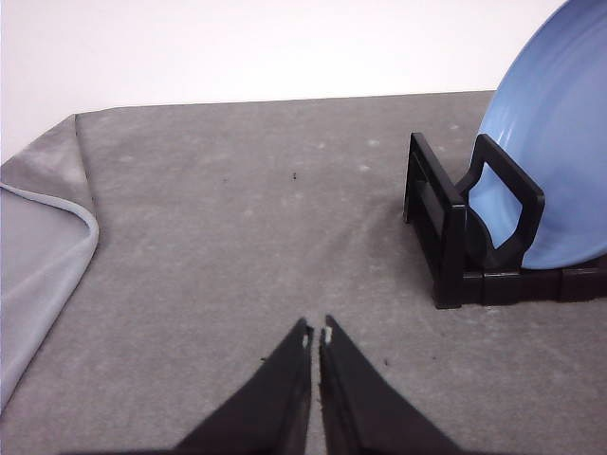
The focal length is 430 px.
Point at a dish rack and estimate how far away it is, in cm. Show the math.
Position in the image: (472, 272)
Opposite edges: (505, 152), (505, 304)
Span in the image = 304 − 152 = 152 px
True span ≈ 10.5 cm
Depth = focal length × true span ÷ span in the image = 430 × 10.5 ÷ 152 = 29.7 cm
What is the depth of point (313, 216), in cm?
40.0
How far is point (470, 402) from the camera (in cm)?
23.1
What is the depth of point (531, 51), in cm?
34.7
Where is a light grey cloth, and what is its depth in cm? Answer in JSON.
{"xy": [249, 217], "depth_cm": 40.4}
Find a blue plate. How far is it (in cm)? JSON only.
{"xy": [546, 113], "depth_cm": 33.9}
